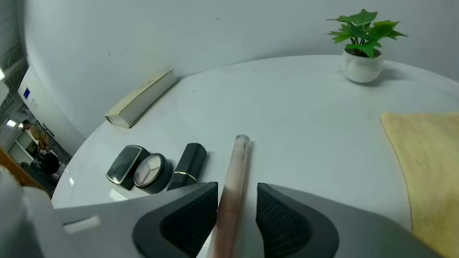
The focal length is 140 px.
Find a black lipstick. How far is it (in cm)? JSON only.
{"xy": [188, 165], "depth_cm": 12.9}
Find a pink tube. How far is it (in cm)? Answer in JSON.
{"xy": [238, 159], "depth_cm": 13.0}
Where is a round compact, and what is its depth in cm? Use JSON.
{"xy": [152, 172], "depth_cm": 14.1}
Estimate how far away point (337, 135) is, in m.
0.12
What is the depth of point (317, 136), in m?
0.13
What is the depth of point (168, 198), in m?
0.07
